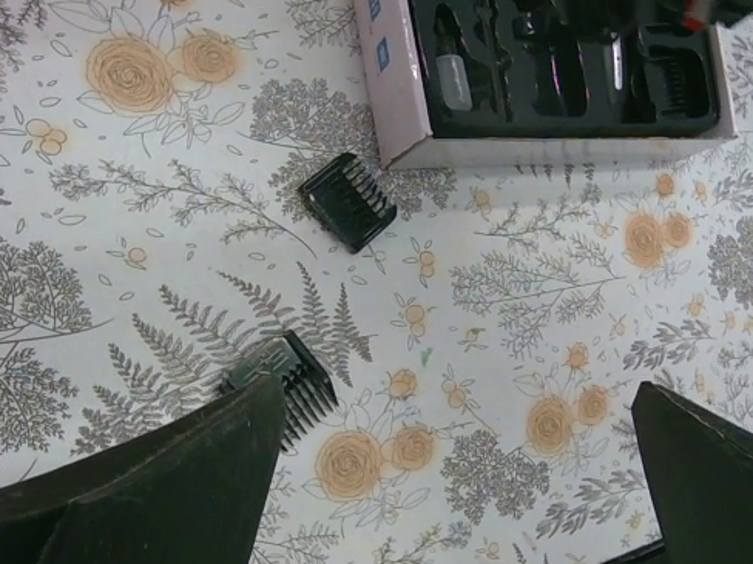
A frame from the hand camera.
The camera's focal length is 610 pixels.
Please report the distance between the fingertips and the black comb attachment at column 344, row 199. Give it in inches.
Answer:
~9.1in
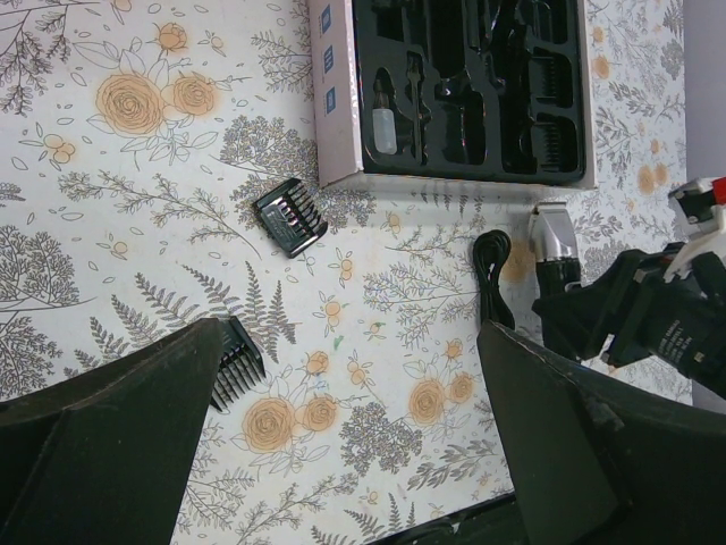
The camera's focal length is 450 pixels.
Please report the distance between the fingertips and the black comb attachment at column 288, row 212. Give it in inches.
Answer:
~7.6in
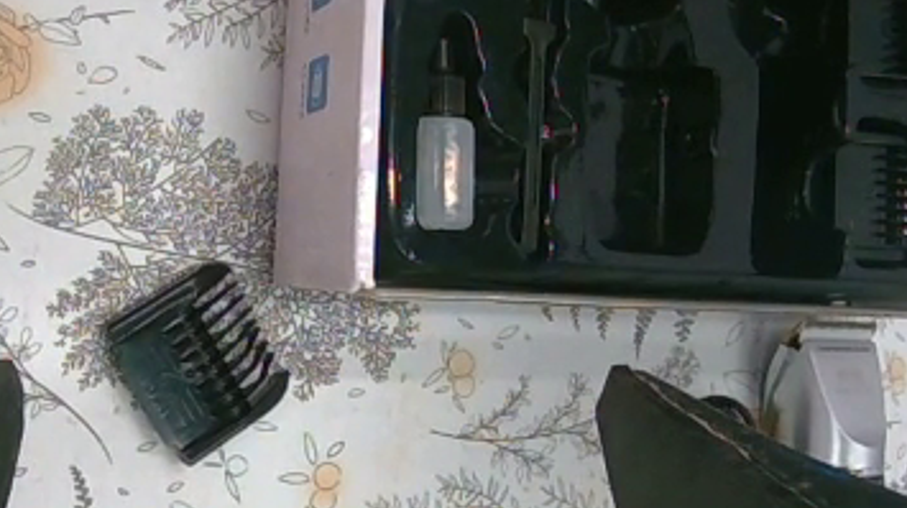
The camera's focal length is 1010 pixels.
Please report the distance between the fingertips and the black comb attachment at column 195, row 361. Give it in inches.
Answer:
~6.0in
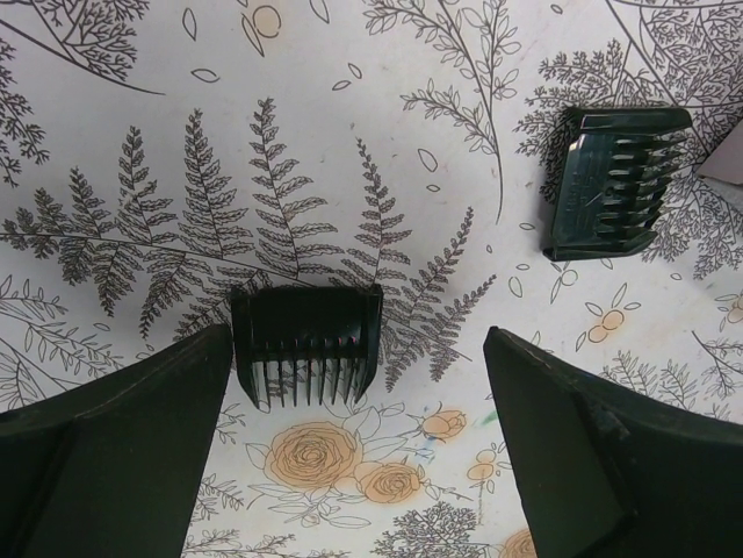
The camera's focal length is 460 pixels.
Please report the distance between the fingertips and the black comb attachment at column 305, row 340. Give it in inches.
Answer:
~0.7in
